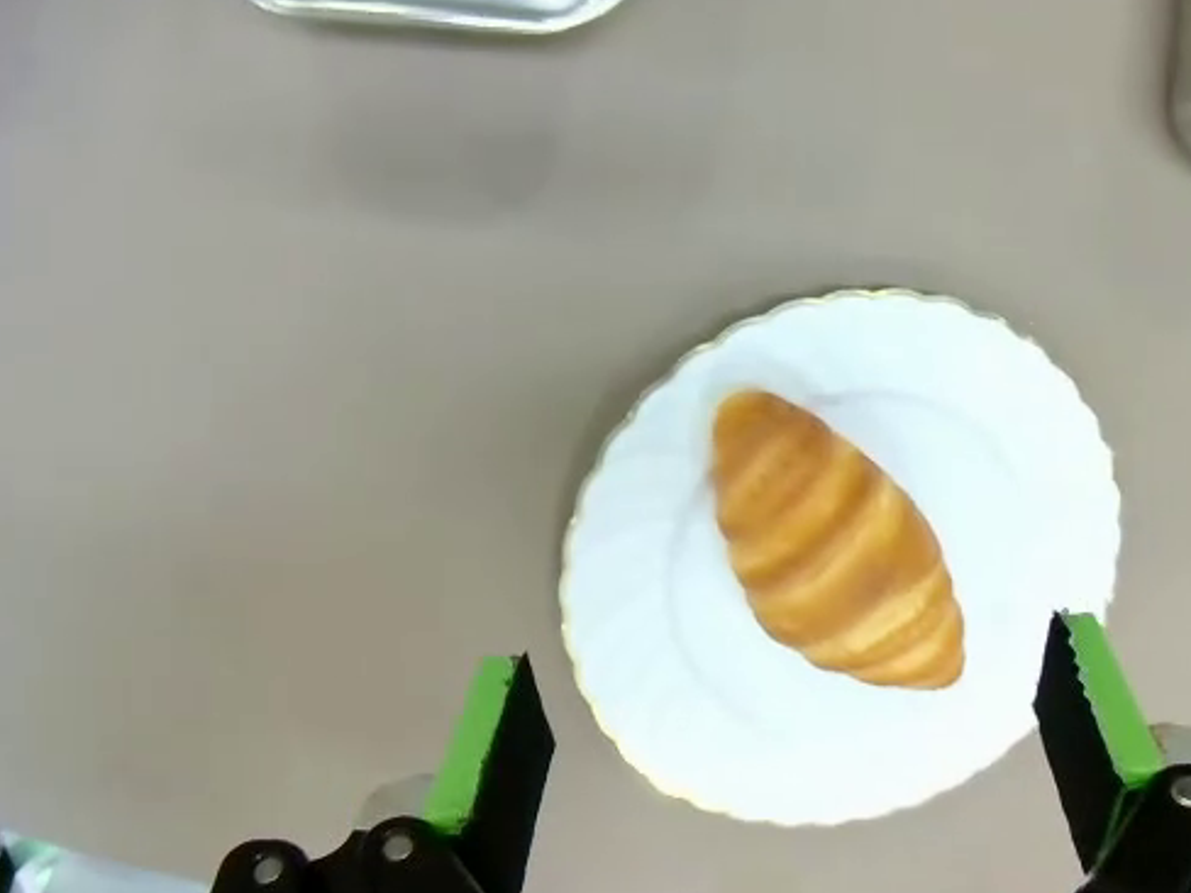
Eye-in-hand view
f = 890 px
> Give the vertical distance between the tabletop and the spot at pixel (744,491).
31 mm.
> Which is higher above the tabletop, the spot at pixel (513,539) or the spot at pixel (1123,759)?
The spot at pixel (1123,759).
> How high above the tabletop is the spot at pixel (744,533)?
30 mm.
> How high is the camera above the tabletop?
305 mm.
